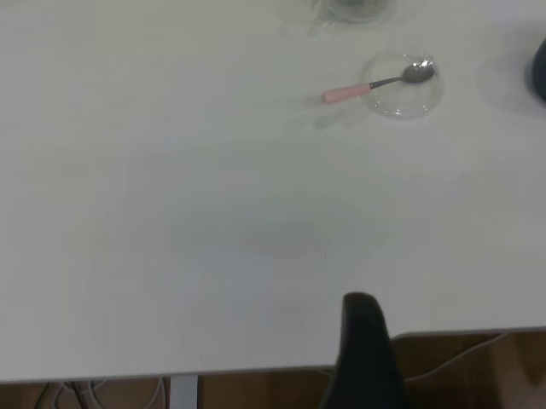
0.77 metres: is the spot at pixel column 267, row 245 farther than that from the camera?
nope
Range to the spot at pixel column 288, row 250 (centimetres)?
49.4 centimetres
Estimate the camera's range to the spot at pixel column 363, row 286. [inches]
18.8 inches
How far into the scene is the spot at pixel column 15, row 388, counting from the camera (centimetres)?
119.9 centimetres
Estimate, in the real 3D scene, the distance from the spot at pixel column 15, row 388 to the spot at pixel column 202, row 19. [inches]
39.4 inches
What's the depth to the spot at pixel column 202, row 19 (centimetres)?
61.4 centimetres
